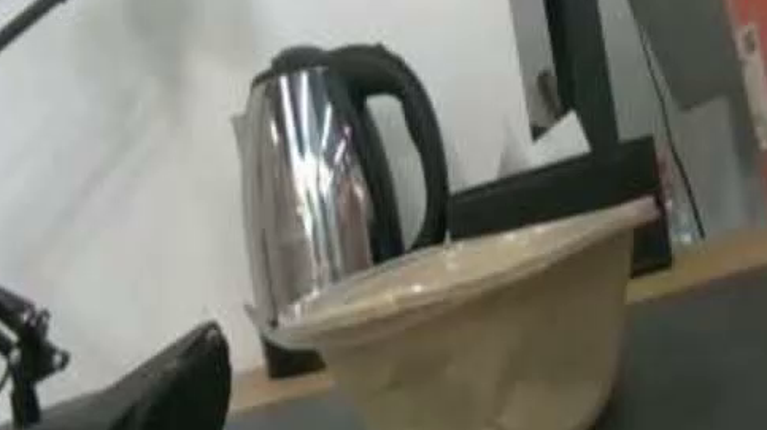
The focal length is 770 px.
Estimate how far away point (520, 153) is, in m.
0.81
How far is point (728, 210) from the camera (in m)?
2.87
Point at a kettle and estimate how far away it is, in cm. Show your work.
Location: (319, 195)
Endpoints: (244, 191), (446, 175)
Span in pixels = sqrt((446 - 244)^2 + (191 - 175)^2) = 203 px
True span: about 19.6 cm
Depth = focal length * true span / span in pixels = 770 * 19.6 / 203 = 74.3 cm
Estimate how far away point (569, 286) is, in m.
0.28
